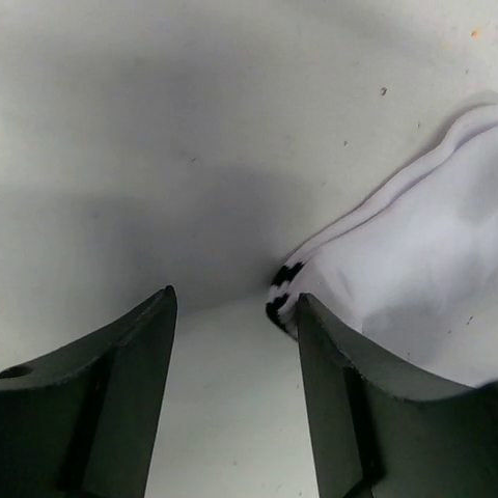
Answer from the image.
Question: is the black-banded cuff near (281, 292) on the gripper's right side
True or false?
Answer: True

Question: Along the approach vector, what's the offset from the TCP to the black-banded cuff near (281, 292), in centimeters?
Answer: 1.4

